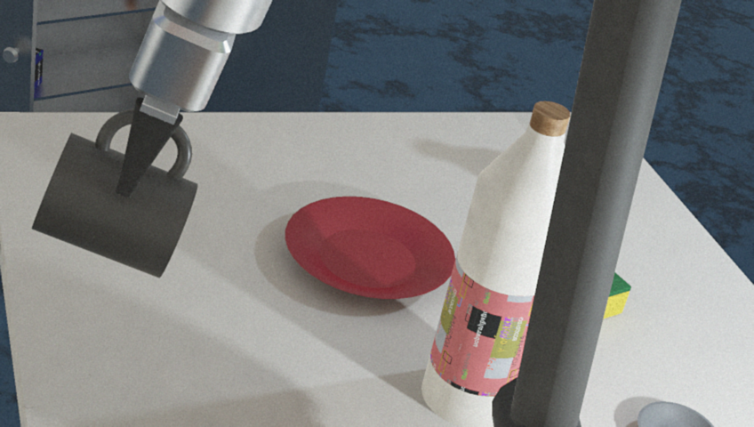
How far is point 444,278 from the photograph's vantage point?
1299mm

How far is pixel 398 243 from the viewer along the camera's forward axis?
1368 millimetres

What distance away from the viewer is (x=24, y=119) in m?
1.443

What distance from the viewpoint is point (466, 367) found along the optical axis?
1114 mm

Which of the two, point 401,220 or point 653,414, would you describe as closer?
point 653,414

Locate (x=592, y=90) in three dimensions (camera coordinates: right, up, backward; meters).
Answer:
(0.135, 0.077, -0.788)

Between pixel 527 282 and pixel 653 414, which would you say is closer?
pixel 527 282

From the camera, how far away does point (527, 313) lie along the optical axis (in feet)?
3.547

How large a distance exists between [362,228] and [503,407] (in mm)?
441

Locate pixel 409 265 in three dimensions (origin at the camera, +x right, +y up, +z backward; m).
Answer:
(0.034, -0.055, -1.337)

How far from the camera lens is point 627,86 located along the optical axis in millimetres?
776

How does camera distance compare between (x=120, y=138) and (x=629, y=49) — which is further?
(x=120, y=138)

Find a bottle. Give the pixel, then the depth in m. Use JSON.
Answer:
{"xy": [495, 274], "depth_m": 1.056}

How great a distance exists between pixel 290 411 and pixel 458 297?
183 mm

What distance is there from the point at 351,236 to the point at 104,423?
389 millimetres

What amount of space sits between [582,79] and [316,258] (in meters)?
0.567

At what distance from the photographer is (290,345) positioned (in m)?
1.199

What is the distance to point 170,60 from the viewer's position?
2.400 ft
